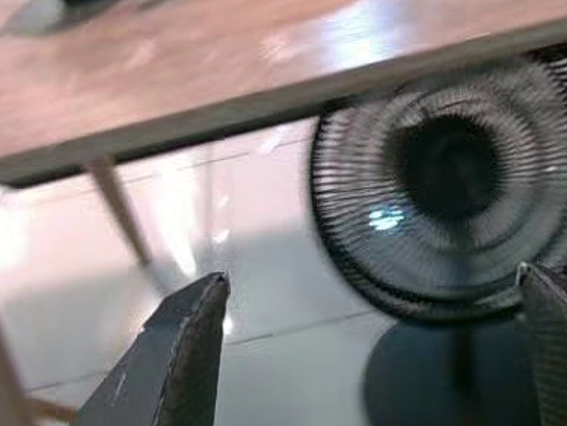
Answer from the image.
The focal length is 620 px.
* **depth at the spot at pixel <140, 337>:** 0.083 m
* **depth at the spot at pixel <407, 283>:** 0.635 m
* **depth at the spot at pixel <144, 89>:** 0.377 m
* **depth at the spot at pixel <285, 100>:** 0.344 m
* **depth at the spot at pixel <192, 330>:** 0.090 m
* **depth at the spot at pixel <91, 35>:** 0.453 m
